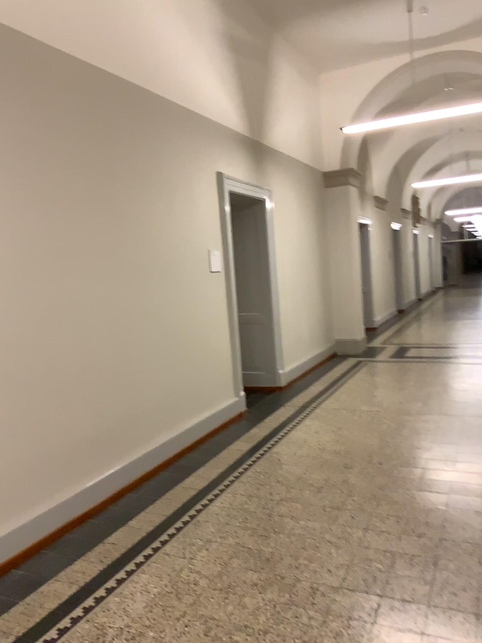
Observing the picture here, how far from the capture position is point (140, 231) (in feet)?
13.8

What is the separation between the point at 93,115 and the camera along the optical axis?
3.74m

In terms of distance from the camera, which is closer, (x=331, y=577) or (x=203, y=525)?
(x=331, y=577)

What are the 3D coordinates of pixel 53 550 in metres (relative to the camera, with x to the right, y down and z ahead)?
(-1.05, 1.32, 2.98)

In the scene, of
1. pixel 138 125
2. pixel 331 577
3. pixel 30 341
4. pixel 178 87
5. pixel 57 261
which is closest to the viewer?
pixel 331 577

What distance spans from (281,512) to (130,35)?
371 cm

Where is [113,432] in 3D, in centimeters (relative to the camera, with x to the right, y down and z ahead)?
(-91, 85, 384)

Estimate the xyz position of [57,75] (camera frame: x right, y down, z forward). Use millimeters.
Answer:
(-1172, -1538, 3430)

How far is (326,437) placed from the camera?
457 centimetres

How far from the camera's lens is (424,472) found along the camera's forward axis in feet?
12.2

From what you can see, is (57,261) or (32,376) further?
(57,261)

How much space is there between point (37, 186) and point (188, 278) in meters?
1.83

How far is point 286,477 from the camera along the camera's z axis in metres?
3.79

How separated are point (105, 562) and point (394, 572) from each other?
1475mm

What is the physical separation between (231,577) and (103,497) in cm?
131

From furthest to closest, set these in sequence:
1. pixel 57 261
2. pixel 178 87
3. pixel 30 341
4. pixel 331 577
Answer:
pixel 178 87 > pixel 57 261 > pixel 30 341 > pixel 331 577

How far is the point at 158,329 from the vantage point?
14.4 ft

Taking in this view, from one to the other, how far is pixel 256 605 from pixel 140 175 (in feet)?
10.3

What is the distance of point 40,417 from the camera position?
3207 mm

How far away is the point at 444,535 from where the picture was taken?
2.87 m

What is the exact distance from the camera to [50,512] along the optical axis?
10.5ft

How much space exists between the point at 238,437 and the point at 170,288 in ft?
4.79

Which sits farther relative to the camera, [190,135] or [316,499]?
[190,135]
